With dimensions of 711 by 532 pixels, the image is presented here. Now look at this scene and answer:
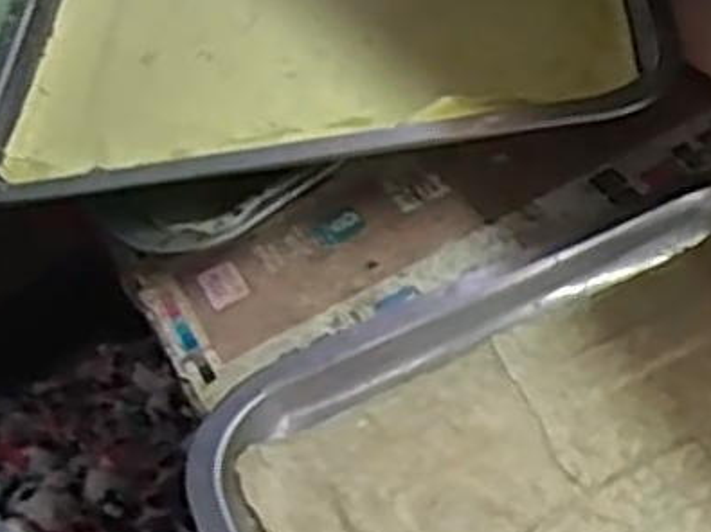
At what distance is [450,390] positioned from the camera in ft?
1.445

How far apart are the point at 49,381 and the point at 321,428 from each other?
0.383 metres

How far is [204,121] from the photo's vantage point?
550 millimetres

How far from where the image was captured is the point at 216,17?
611mm

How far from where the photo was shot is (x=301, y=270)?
1.661 ft

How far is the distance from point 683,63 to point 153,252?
0.785ft

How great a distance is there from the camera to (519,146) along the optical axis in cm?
50.9

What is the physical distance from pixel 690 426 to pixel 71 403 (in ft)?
1.558

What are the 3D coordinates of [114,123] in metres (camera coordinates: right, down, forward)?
(-0.108, -0.066, 0.573)

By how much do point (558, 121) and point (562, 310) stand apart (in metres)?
0.076

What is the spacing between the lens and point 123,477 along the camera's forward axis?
652mm

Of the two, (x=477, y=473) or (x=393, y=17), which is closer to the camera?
(x=477, y=473)

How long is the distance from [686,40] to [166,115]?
0.785 feet

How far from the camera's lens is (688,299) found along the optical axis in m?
0.443

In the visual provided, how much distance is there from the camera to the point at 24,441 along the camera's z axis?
2.335 ft

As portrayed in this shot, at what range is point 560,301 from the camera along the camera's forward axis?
45.2cm

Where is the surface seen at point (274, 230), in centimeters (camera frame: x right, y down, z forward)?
(-3.3, -1.5, 52.1)

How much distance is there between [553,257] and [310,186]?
11.9cm

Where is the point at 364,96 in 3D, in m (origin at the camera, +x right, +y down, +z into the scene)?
(0.005, -0.074, 0.524)
